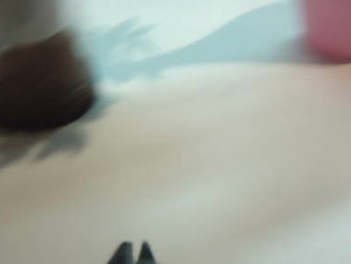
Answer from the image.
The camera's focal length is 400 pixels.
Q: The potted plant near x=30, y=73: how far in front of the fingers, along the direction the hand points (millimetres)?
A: 193
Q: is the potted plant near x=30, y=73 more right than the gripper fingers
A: no
